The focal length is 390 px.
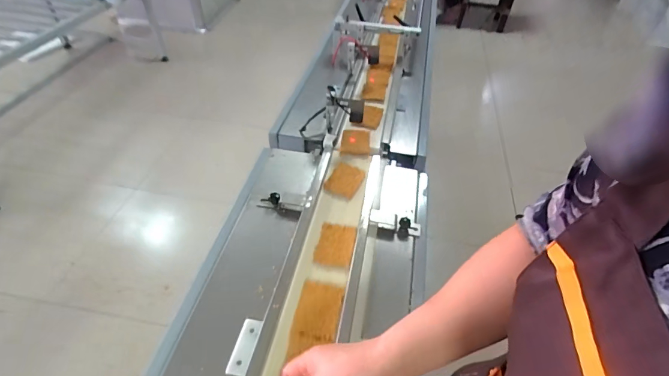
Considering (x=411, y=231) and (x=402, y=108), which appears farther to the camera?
(x=402, y=108)

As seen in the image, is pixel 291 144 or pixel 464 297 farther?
pixel 291 144

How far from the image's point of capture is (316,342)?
0.593 meters

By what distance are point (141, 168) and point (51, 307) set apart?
0.693 m

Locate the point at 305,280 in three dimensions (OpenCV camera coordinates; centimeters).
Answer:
(-4.9, 15.7, 66.2)

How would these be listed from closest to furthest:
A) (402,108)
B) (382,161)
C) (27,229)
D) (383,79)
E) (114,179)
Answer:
(382,161)
(402,108)
(383,79)
(27,229)
(114,179)

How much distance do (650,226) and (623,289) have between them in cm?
3.5

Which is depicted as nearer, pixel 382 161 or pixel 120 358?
pixel 382 161

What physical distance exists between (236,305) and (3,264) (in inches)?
44.03

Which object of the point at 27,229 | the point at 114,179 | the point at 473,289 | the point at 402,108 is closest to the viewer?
the point at 473,289

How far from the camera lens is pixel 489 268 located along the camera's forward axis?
40.9 centimetres

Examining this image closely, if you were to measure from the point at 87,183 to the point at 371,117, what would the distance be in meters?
1.446

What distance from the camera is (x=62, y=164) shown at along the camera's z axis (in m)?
1.770

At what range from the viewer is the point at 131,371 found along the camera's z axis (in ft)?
4.100

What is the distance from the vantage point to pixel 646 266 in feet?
0.625

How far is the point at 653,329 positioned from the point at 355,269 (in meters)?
0.516

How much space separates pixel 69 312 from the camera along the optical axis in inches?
51.81

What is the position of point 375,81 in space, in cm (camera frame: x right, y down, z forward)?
(12.4, -31.7, 113.2)

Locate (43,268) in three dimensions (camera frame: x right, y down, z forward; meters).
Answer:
(-1.045, 0.290, 1.423)

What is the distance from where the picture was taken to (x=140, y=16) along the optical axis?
91.68 inches

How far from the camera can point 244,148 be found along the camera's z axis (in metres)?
1.962

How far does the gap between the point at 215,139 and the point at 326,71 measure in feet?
3.035

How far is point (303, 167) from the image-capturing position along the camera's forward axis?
859 mm
